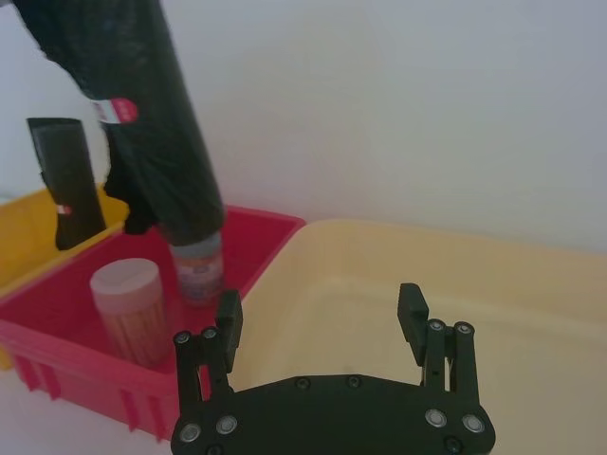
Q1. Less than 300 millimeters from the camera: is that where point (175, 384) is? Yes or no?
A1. yes

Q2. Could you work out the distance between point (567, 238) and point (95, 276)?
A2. 424 millimeters

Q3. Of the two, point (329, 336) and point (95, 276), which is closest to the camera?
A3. point (95, 276)

